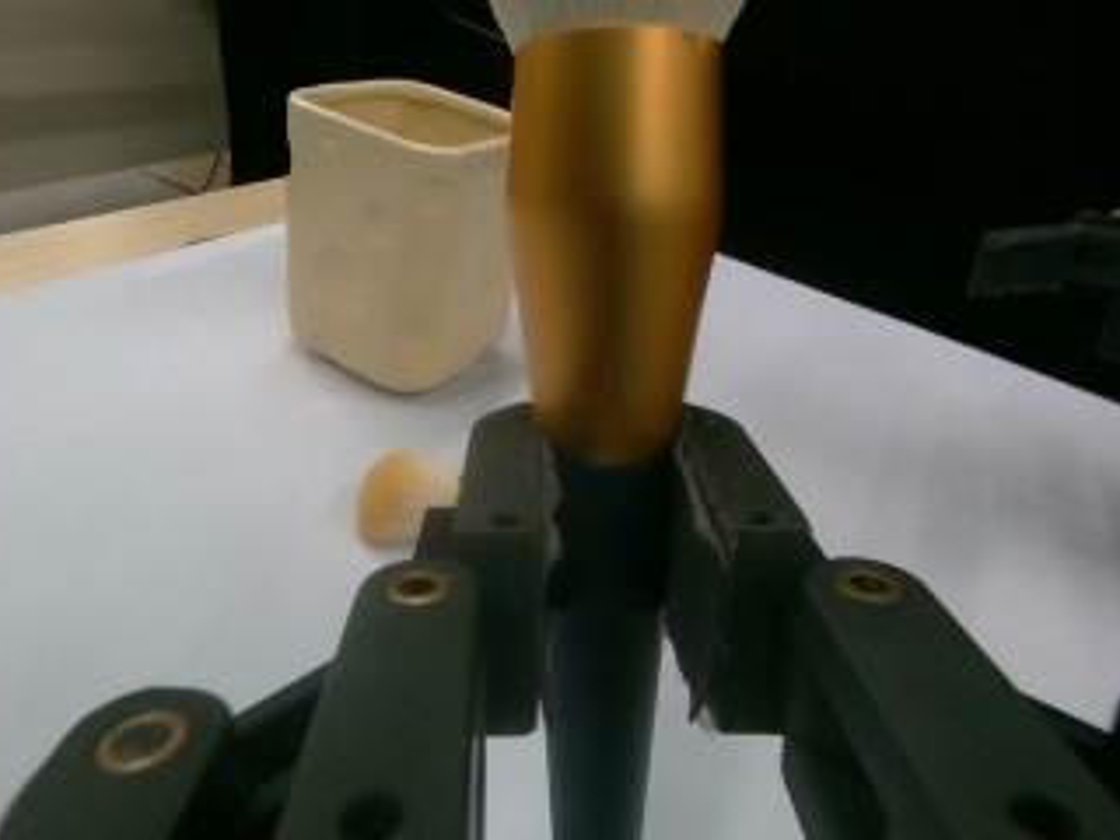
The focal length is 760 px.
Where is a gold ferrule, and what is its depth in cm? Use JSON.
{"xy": [617, 113], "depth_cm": 7.1}
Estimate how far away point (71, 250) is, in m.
0.418
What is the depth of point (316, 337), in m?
0.327
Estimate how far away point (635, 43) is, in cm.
6.9
